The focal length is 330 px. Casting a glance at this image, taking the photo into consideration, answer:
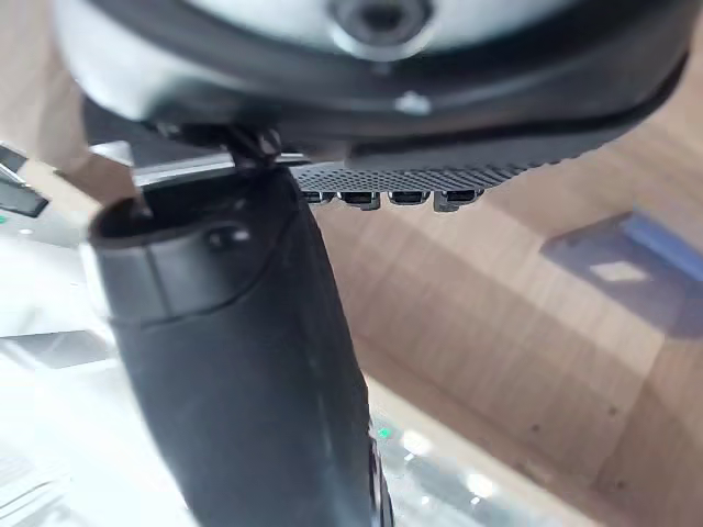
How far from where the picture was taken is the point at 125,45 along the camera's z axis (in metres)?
0.042

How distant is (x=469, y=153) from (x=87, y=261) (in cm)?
6.4

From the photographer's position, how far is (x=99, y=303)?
4.8 centimetres

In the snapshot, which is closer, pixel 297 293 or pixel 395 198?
pixel 297 293

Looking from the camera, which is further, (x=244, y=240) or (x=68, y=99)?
(x=68, y=99)

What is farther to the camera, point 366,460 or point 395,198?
point 395,198

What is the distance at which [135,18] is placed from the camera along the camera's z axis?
0.129ft

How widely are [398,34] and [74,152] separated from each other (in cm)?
32.3

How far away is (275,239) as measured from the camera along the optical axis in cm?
5.1

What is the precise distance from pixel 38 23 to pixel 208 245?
1.016 feet

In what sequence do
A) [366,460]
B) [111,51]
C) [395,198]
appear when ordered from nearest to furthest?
1. [111,51]
2. [366,460]
3. [395,198]

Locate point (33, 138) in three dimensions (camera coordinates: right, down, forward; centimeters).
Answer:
(-24.2, -9.6, 24.4)

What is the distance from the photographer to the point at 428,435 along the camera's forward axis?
9.54 inches

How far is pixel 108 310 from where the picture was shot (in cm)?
4.8

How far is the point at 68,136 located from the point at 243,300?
1.055 ft

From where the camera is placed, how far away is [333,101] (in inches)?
1.91

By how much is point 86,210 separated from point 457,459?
327 mm

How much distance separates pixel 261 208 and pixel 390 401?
22.5 cm

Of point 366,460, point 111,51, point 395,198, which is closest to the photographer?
point 111,51

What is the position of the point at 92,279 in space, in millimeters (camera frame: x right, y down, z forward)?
(-37, 2, 47)

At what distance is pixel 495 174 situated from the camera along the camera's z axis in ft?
0.257

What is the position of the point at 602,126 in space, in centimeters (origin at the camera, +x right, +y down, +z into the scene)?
(4.1, -2.4, 5.6)

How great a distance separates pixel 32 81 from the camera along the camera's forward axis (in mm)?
234
